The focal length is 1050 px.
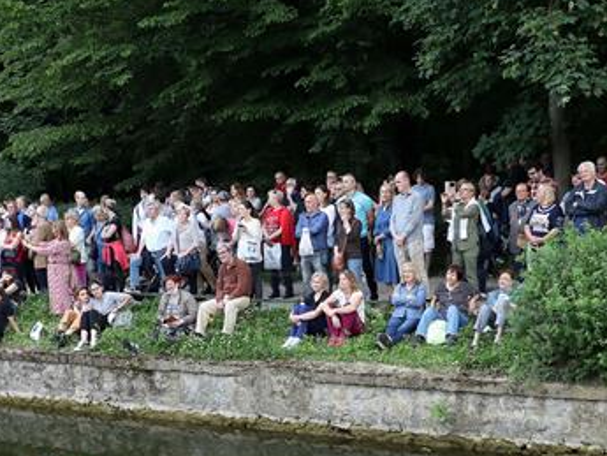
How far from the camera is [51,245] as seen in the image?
1530 centimetres

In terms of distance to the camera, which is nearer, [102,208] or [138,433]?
[138,433]

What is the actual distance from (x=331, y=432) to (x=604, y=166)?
4640 millimetres

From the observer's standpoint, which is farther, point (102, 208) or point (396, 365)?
point (102, 208)

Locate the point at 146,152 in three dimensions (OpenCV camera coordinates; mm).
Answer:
(-2909, -1392, 19877)

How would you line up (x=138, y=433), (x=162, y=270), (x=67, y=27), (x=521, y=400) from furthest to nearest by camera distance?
(x=67, y=27), (x=162, y=270), (x=138, y=433), (x=521, y=400)

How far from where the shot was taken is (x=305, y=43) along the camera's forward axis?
16.0 meters

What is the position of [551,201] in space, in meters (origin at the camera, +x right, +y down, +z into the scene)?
(2.73, -0.29, 11.58)

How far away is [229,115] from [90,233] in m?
2.82

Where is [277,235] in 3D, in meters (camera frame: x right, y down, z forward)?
(-0.34, 0.10, 13.88)

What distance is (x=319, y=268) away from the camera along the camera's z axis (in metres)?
13.3

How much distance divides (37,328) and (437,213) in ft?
20.2

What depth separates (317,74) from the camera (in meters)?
15.4

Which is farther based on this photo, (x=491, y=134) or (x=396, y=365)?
(x=491, y=134)

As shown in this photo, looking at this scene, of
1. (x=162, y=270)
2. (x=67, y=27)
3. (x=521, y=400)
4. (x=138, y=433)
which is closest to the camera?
(x=521, y=400)

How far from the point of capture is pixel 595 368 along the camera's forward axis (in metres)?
9.68

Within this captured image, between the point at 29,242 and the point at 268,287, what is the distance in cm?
360

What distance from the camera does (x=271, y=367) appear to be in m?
11.7

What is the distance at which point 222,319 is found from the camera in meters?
13.5

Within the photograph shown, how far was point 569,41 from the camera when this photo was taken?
11.6 meters

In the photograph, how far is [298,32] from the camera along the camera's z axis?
1622 cm

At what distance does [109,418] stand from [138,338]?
107 cm

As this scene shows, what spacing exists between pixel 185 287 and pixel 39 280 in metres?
4.51
